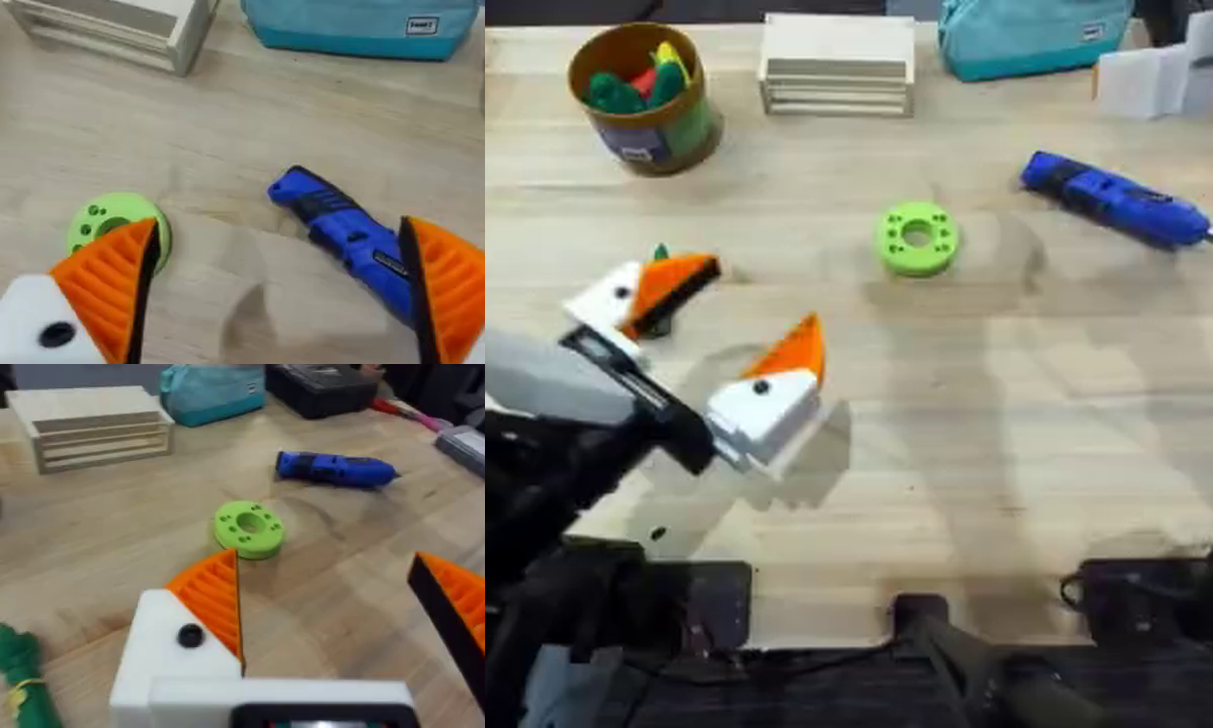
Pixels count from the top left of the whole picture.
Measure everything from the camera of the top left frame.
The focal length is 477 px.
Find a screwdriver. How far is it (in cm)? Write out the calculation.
Location: (344, 230)
Endpoints: (338, 259), (373, 220)
Apparent span = sqrt((373 - 338)**2 + (259 - 220)**2) = 52 px
Actual span ~ 4.6 cm
Depth = focal length * actual span / apparent span = 477 * 4.6 / 52 = 42.2 cm
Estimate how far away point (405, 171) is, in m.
0.475
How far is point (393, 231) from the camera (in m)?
0.433
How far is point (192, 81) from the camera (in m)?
0.504
